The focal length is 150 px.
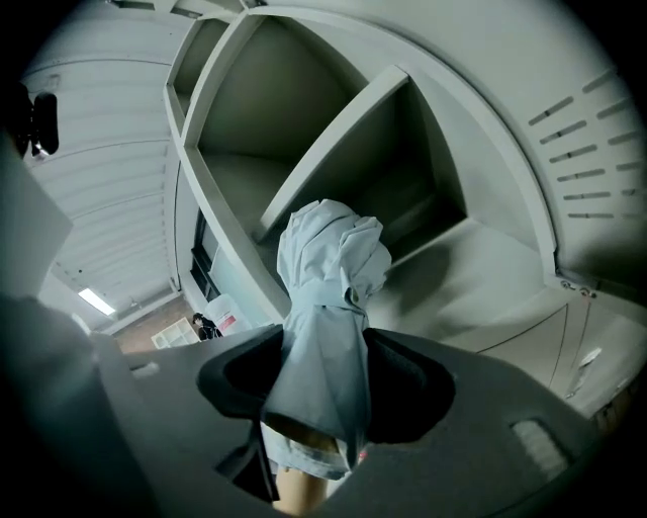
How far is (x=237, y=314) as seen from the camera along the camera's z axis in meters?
1.16

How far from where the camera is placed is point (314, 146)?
0.466 ft

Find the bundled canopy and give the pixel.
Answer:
(329,274)

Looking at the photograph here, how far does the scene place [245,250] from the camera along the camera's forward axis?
0.611 feet

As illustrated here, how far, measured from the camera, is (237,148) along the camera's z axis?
277mm

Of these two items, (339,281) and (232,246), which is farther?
(232,246)

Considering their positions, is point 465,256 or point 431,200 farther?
point 431,200

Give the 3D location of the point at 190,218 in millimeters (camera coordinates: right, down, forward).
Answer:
(-1903, -531, 1754)

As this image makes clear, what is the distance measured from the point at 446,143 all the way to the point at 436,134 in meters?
0.02

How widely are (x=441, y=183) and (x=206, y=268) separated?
10.191ft

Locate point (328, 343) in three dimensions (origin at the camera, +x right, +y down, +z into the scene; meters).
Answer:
(0.003, 0.049, 0.078)

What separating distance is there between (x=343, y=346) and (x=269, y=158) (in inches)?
19.08

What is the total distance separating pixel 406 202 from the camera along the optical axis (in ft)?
1.33

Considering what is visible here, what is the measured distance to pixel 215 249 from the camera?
2002 millimetres

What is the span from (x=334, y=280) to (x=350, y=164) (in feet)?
0.63

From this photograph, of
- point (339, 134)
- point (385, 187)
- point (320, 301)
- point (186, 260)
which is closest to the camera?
point (320, 301)

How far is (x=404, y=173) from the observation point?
380mm

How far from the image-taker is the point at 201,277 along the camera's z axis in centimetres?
257.5
